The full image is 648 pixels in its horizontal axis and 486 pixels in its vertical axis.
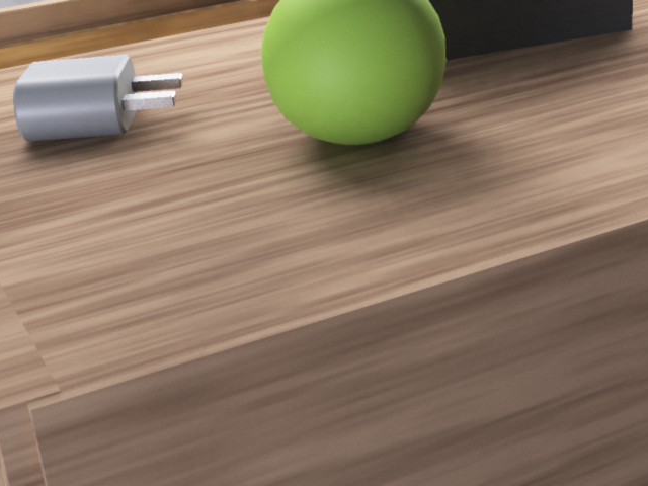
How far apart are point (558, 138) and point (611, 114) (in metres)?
0.028

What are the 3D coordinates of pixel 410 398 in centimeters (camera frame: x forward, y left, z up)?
(29.7, -2.2, -4.0)

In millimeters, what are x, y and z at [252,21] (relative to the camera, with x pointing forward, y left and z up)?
(549, 34, 105)

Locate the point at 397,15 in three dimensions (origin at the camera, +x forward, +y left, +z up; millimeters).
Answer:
(353, -22, 70)

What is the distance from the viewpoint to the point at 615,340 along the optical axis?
1.061 ft

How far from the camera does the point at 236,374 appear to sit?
0.887ft

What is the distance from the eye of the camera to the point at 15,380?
26.1 centimetres

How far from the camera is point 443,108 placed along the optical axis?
41.1cm

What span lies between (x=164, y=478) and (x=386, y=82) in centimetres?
14.4

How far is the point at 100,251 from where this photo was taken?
0.322 m

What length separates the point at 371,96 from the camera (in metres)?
0.355

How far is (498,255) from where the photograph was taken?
0.300 meters

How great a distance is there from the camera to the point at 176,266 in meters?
0.309

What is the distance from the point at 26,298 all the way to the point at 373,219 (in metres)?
0.097

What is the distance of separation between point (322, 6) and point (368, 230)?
0.077 m

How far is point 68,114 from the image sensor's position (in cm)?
40.1
